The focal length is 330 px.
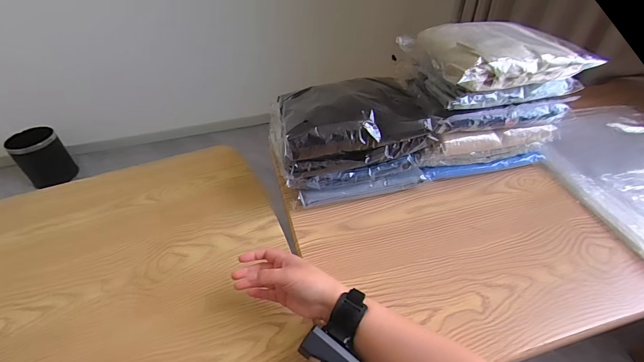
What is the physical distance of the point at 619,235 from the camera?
1.890 feet

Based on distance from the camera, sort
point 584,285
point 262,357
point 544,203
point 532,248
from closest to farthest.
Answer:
point 262,357, point 584,285, point 532,248, point 544,203

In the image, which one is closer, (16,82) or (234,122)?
(16,82)

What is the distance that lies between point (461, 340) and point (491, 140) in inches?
14.50

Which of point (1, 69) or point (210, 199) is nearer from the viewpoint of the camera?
point (210, 199)

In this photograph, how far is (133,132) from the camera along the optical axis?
2023 mm

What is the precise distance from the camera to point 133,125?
2005 mm

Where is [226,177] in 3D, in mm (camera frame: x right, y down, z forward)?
(-203, -7, 700)

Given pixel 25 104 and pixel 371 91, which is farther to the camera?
pixel 25 104

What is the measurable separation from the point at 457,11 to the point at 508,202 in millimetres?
1292

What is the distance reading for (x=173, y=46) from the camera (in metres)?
1.943

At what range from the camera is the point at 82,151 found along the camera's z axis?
6.402 ft

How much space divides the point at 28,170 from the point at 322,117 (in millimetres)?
2051

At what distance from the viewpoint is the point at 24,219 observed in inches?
24.84

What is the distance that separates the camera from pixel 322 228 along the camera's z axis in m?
0.591

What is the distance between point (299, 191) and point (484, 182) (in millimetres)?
387

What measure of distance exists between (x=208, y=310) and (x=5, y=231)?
17.69 inches

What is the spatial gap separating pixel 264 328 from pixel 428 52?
527mm

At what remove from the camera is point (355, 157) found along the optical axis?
0.585m

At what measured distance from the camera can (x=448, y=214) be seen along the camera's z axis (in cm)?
61.7

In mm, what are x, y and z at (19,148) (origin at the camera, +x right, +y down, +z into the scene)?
(-1613, -171, 1748)

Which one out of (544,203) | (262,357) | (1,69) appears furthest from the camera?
(1,69)

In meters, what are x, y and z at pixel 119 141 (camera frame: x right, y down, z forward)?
(-1.246, -0.246, 2.019)
